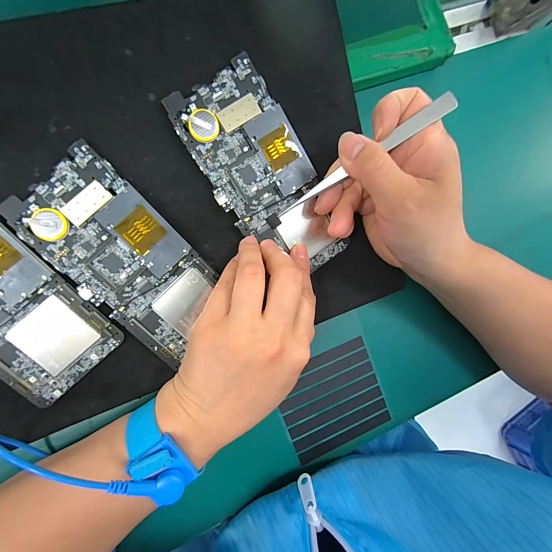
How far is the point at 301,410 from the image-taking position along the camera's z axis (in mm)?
236

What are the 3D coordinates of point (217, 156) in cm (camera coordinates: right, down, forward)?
(-4.2, -8.4, 19.8)

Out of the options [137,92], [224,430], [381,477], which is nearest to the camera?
[224,430]

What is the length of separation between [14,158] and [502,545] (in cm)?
37.4

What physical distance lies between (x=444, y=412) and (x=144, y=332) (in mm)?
1326

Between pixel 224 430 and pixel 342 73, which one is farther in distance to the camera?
pixel 342 73

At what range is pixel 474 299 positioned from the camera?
0.683 ft

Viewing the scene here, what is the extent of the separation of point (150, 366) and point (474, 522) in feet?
0.773

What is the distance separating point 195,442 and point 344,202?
0.606ft

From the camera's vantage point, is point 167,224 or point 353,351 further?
point 353,351

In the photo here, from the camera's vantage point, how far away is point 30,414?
7.01 inches

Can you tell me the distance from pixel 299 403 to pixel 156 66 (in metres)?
0.273

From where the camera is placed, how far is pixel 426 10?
0.251m

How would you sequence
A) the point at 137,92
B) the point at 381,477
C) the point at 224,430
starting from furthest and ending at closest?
1. the point at 381,477
2. the point at 137,92
3. the point at 224,430

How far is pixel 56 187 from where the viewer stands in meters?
0.173

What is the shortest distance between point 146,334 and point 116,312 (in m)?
0.026

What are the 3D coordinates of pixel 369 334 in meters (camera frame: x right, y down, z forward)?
(0.083, 0.054, 0.250)

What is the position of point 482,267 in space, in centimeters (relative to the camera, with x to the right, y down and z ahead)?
(14.2, -0.5, 19.8)

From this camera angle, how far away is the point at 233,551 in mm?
190

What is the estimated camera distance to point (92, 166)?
0.179 metres

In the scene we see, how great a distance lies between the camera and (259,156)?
0.206 metres

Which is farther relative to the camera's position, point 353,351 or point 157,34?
point 353,351

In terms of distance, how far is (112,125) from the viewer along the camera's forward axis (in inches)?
7.20
